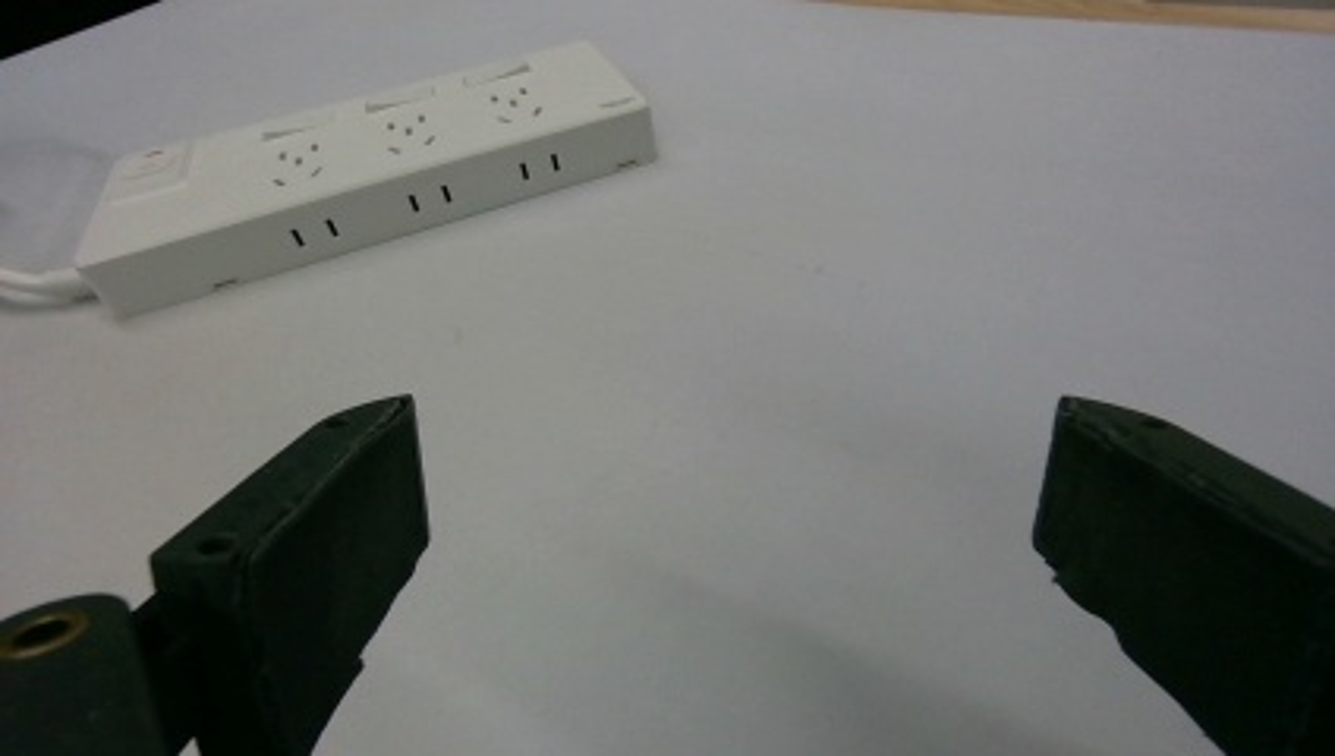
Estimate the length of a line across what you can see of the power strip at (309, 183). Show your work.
Actual span ~ 20.9 cm
Edges: (81, 249), (635, 91)
Span in pixels = sqrt((635 - 81)**2 + (249 - 91)**2) = 576 px
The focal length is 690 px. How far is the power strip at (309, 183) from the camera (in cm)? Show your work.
Distance from the camera = focal length * actual span / span in pixels = 690 * 20.9 / 576 = 25.0 cm
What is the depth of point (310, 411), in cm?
20.3
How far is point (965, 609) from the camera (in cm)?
14.0
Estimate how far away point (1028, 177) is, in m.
0.247
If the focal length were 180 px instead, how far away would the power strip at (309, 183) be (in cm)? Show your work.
Distance from the camera = focal length * actual span / span in pixels = 180 * 20.9 / 576 = 6.5 cm
